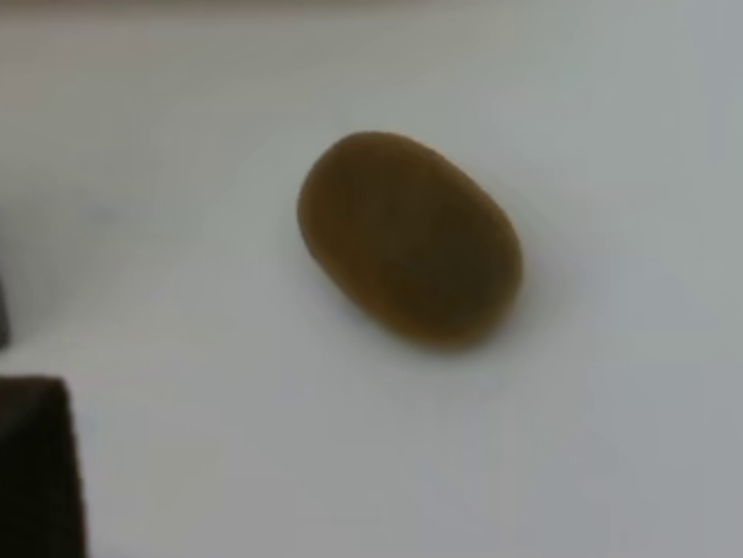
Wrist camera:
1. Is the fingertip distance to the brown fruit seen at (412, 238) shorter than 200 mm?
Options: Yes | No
No
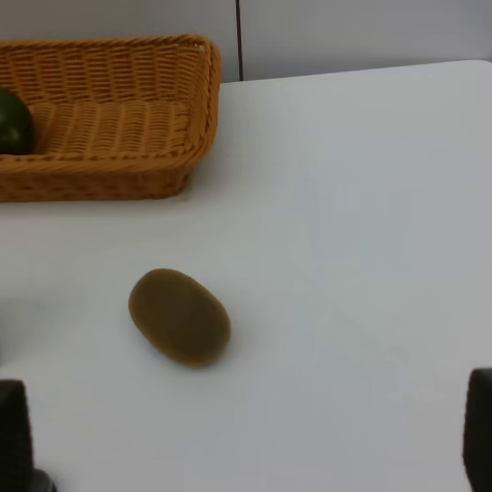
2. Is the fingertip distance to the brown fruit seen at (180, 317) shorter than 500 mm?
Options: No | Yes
Yes
